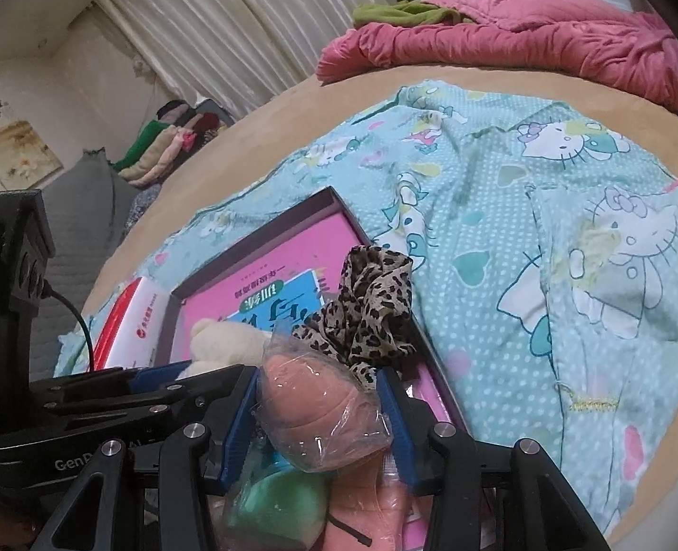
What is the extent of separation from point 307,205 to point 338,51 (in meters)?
0.836

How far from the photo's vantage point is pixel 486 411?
122 mm

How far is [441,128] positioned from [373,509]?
1.201 ft

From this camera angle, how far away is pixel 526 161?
209 millimetres

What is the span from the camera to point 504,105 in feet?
0.896

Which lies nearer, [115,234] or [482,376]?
[482,376]

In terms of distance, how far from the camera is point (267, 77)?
218.8 centimetres

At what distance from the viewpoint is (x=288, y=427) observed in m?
0.091

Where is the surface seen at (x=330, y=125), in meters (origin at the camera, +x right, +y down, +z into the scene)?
(-0.013, -0.302, 0.536)

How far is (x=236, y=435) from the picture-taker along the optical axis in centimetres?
7.3

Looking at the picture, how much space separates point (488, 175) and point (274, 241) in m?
0.221

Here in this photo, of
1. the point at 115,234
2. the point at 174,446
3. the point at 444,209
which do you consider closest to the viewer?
the point at 174,446

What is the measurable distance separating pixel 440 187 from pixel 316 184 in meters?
0.186

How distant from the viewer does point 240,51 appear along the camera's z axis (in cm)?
195.1

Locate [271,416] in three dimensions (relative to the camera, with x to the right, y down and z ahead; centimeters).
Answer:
(-2.4, 5.0, 9.4)

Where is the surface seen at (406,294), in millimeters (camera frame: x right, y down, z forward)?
(33, 9, 139)

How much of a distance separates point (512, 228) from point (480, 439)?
14.0 centimetres

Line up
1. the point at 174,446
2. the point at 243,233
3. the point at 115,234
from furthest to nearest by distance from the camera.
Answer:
the point at 115,234, the point at 243,233, the point at 174,446

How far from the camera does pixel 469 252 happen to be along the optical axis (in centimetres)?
18.7

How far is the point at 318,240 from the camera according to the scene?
0.919ft

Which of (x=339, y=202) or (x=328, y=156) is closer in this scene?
(x=339, y=202)

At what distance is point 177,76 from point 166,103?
0.288 meters

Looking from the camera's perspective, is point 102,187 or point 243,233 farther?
point 102,187
